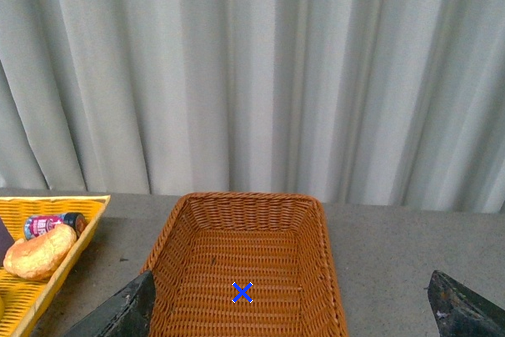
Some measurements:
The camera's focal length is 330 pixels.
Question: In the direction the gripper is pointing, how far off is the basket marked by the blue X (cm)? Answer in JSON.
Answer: {"result_cm": 26.0}

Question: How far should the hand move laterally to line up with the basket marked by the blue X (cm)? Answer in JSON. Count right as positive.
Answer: {"right_cm": -3.1}

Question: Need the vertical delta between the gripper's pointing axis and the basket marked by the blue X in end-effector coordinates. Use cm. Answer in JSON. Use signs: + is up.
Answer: {"up_cm": -26.5}

